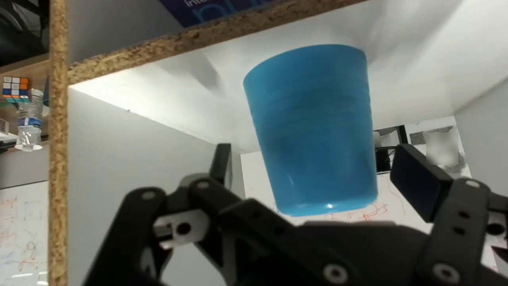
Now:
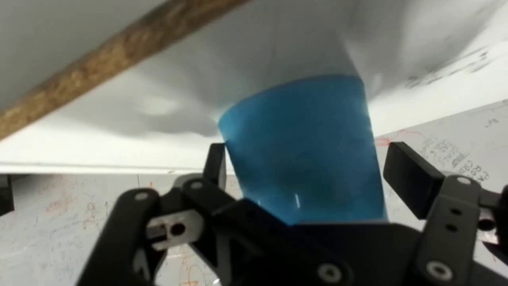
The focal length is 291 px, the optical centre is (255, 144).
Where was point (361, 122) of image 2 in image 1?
moved
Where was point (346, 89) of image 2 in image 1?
moved
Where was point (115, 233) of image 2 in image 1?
on the gripper
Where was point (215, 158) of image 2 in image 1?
on the gripper
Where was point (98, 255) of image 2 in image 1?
on the gripper
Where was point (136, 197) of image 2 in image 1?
on the gripper
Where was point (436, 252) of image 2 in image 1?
on the gripper
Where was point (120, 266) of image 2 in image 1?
on the gripper
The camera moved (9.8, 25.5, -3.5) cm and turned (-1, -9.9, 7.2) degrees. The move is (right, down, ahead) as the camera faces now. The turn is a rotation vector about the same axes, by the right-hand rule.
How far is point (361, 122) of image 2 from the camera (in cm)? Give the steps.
In image 1: it moved, so can't triangulate
Depth by eye ≈ 13.6 cm
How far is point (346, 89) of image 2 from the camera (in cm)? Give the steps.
In image 1: it moved, so can't triangulate
Depth by eye ≈ 13.1 cm
